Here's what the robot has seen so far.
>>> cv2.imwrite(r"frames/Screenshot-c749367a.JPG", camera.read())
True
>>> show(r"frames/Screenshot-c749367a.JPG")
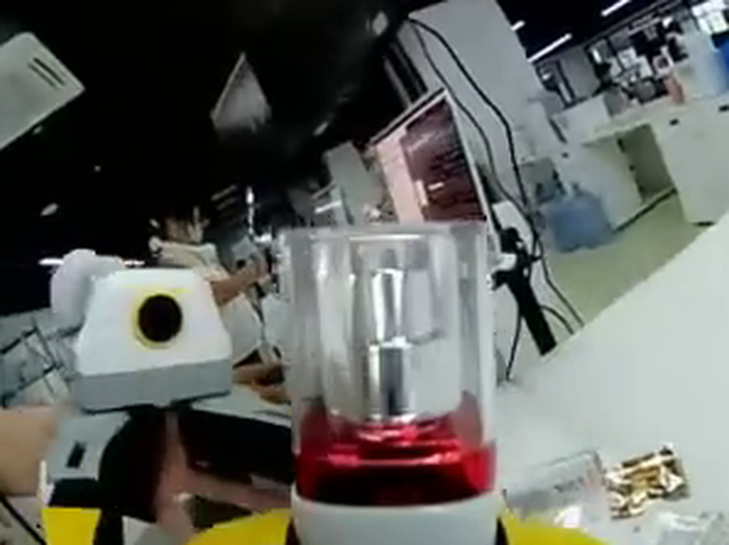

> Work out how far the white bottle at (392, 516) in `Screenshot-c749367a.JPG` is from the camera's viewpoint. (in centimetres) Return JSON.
{"estimate_cm": 8}
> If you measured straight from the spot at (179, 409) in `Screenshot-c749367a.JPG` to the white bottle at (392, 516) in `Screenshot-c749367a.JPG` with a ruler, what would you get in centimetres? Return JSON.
{"estimate_cm": 17}
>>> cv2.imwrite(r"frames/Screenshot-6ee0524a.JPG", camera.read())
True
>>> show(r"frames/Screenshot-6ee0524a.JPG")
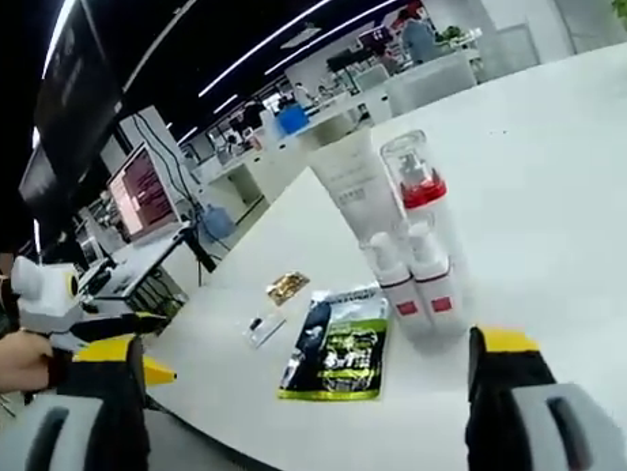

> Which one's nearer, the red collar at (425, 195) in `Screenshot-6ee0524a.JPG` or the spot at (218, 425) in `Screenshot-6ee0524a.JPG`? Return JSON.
{"estimate": "red collar at (425, 195) in `Screenshot-6ee0524a.JPG`"}
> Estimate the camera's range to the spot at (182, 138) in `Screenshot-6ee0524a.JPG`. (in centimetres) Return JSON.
{"estimate_cm": 470}
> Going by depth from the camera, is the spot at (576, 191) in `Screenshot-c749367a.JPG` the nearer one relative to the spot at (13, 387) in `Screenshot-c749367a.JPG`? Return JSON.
{"estimate": true}
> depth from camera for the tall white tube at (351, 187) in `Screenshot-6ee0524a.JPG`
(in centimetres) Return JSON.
{"estimate_cm": 23}
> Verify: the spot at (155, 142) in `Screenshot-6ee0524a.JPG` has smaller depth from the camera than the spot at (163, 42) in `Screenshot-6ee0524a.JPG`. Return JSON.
{"estimate": false}
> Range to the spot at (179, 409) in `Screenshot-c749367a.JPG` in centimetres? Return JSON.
{"estimate_cm": 23}
